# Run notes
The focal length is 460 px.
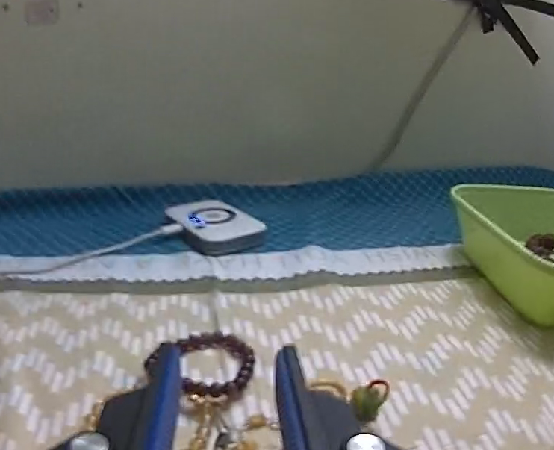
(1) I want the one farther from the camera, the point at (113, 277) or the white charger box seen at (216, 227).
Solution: the white charger box seen at (216, 227)
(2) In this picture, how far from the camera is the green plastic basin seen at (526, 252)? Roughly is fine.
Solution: 26 centimeters
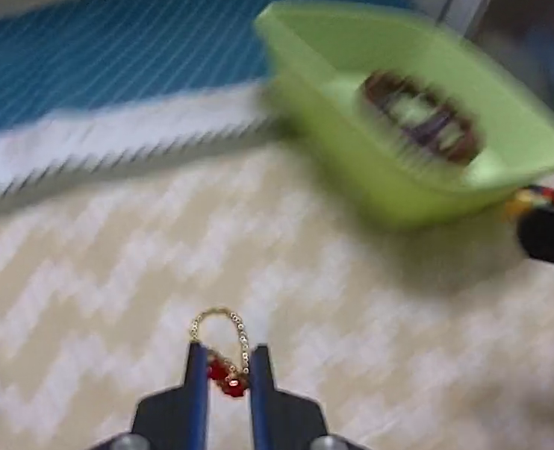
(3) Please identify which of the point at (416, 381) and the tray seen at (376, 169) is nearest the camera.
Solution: the point at (416, 381)
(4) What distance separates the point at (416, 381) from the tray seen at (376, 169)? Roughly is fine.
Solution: 9 centimeters
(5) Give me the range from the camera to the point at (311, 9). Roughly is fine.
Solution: 27 centimeters
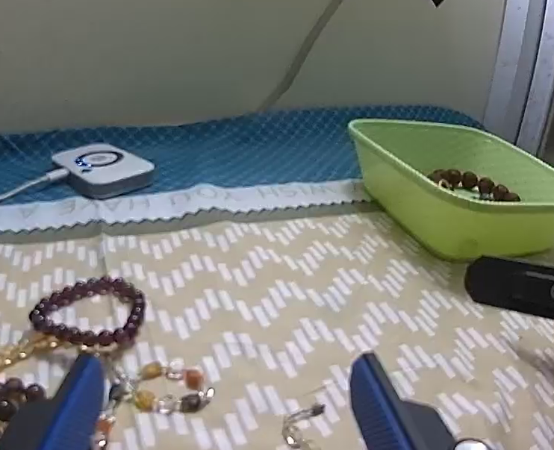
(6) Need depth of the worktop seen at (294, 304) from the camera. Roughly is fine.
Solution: 24 centimeters
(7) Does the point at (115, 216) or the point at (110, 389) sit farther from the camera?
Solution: the point at (115, 216)
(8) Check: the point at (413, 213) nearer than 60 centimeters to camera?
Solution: yes
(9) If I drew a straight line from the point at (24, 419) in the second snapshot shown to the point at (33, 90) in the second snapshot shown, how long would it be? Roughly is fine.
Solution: 19 centimeters
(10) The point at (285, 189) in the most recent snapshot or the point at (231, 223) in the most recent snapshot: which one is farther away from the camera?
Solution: the point at (285, 189) in the most recent snapshot
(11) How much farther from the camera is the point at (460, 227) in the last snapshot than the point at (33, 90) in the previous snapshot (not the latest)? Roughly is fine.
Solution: 4 centimeters
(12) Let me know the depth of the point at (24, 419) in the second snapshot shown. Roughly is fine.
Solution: 12 centimeters
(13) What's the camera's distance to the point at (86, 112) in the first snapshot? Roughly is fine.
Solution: 42 centimeters
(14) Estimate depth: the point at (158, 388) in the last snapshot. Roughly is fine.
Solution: 18 centimeters
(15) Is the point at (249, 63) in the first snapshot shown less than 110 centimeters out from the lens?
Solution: yes
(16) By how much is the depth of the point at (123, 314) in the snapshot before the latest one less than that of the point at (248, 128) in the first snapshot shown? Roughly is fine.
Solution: 31 centimeters
